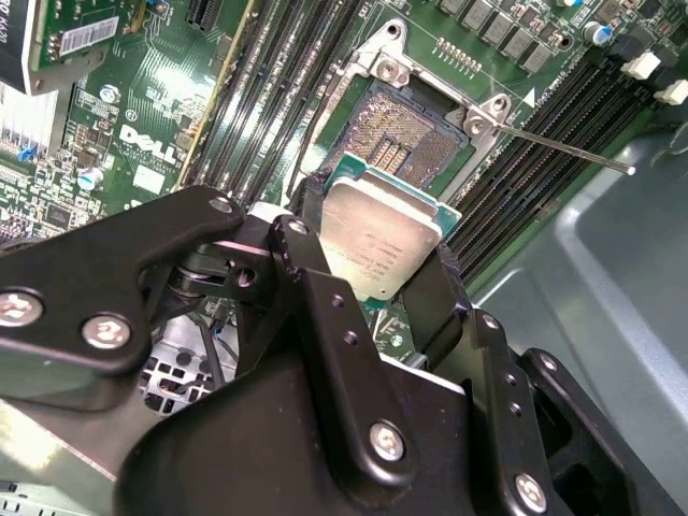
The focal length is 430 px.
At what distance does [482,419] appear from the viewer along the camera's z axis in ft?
0.27

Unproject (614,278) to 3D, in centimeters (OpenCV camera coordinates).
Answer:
(11.4, 1.0, 17.7)

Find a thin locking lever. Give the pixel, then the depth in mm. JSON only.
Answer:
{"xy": [564, 148], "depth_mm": 146}

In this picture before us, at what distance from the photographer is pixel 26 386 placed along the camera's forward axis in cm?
5.6

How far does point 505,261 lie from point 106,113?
21.0 cm

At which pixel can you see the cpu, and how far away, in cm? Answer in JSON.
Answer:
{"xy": [371, 231], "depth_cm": 14.8}

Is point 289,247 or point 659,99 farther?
point 659,99

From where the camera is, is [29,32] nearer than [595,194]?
Yes

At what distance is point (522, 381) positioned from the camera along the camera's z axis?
0.325 ft

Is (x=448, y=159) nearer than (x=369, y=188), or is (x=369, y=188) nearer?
(x=369, y=188)

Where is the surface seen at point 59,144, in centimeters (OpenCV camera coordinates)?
(-13.0, -5.1, 19.4)

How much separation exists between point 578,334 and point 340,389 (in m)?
0.15

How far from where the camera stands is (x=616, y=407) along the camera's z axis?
151 mm

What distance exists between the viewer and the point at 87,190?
21.2cm

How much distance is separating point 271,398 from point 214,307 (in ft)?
0.65

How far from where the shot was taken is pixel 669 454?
0.13m

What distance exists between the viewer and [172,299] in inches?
3.98

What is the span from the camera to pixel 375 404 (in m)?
0.07

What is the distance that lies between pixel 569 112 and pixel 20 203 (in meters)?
0.27
